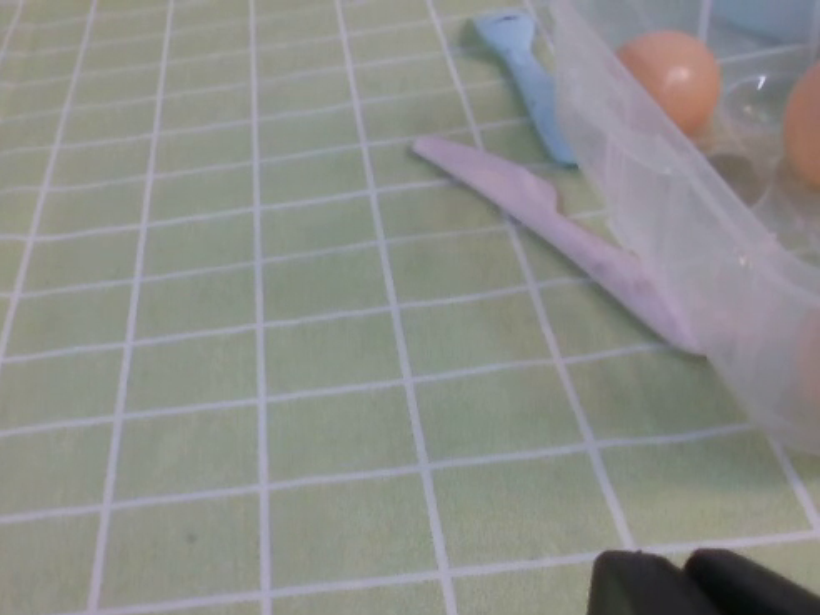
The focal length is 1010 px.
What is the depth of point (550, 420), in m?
0.304
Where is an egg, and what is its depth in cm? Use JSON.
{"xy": [674, 65], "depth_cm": 36.9}
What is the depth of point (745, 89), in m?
0.415
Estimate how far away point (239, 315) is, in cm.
37.0
